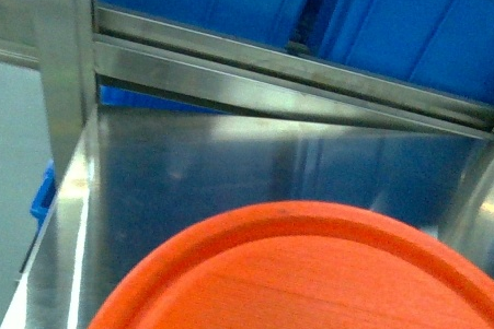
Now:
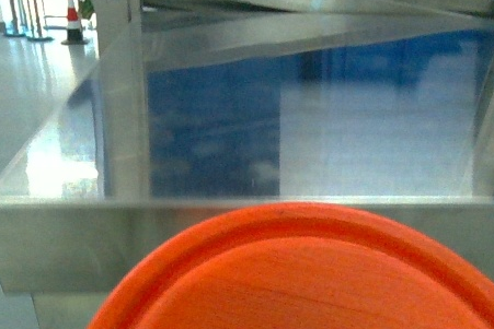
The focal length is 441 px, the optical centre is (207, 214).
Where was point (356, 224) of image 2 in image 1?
on the gripper
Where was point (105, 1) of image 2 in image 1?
[56, 91]
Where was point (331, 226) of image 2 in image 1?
on the gripper
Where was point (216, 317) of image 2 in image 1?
moved
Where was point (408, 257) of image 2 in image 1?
on the gripper
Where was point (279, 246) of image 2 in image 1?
moved
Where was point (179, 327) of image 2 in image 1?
moved
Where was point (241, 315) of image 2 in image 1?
moved
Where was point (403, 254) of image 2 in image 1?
on the gripper
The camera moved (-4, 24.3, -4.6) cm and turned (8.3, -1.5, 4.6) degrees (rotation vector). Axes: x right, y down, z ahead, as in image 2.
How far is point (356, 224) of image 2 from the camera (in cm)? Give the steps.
In image 1: it moves with the camera, so can't triangulate
Depth ≈ 7.3 cm
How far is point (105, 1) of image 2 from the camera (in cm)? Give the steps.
In image 1: (56, 91)
Lens distortion: small
Corrected for the turn = (56, 91) rotated by (-8.3, 1.5, -4.6) degrees = (66, 170)
Shift in y = 170 - 1 = 169 px
Pixels from centre = 170 - 214 = -44 px
Depth = (focal length · move down - pixels from centre · move ahead) / shift = (441 · 24.3 - (-44) · (-4.6)) / 169 = (10716.3 - 202.4) / 169 = 10513.9 / 169 = 62.2 cm
